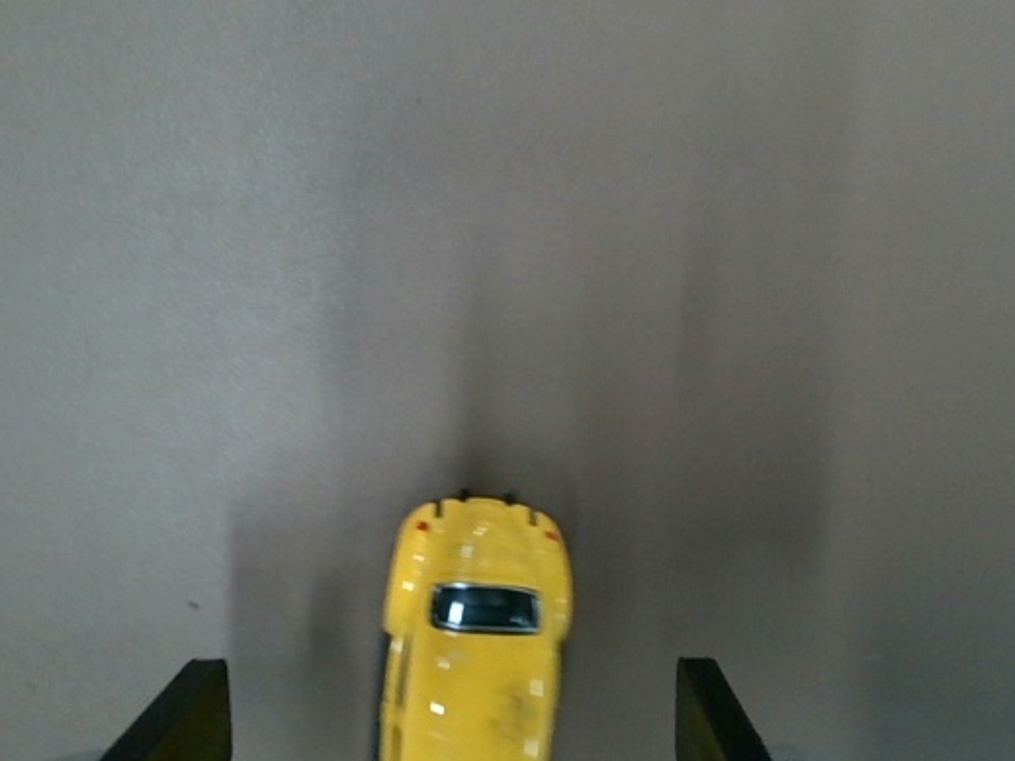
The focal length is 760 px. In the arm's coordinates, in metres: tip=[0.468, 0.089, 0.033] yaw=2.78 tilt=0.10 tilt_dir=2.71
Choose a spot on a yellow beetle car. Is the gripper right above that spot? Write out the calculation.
Yellow beetle car: pixel (478, 603)
Where the gripper would land: (453, 652)
Offset right in the picture: about 0.006 m
Offset up in the picture: about 0.010 m
Picture right, in the arm's axes = (cos(yaw), sin(yaw)) = (cos(2.78), sin(2.78)) = (-0.935, 0.354)
Picture up, in the arm's axes = (-sin(yaw), cos(yaw)) = (-0.354, -0.935)
Move = offset right * picture right + offset up * picture up = 0.006 * (-0.935, 0.354) + 0.010 * (-0.354, -0.935) = (-0.009, -0.007) m
Goal = tip + move = (0.468, 0.089) + (-0.009, -0.007) = (0.459, 0.082) m
Distance to move = sqrt((-0.009)^2 + (-0.007)^2) = 0.011 m
Lined up (within 0.02 m)? 0.011 < 0.02, so yes
